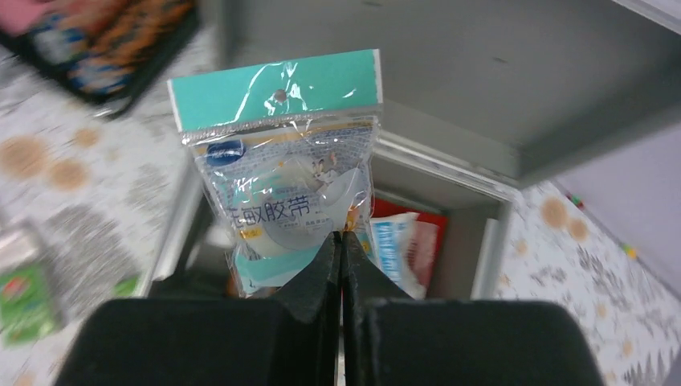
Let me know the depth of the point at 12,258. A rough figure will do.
about 30cm
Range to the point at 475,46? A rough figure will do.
about 21cm
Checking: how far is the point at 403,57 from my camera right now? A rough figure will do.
about 23cm
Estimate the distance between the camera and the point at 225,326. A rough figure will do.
about 3cm
